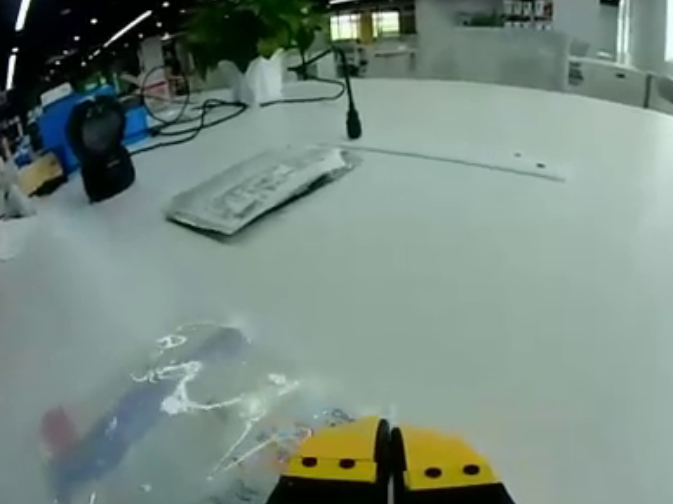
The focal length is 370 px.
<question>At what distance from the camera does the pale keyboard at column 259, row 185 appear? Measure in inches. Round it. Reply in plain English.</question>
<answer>That's 13 in.</answer>
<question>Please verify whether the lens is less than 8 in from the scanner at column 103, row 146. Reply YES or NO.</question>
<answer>NO.</answer>
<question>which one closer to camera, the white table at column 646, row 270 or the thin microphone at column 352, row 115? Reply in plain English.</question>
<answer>Going with the white table.</answer>
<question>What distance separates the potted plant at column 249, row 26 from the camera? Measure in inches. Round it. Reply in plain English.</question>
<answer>I'd estimate 28 in.</answer>
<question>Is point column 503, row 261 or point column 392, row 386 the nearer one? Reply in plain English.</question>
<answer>Point column 392, row 386 sits closer.</answer>
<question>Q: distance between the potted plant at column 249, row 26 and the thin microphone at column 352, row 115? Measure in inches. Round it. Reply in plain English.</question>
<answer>~20 in</answer>
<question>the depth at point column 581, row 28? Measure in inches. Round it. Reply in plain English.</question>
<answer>Close to 131 in.</answer>
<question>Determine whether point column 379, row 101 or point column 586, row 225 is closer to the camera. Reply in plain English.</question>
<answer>Point column 586, row 225 is closer to the camera.</answer>
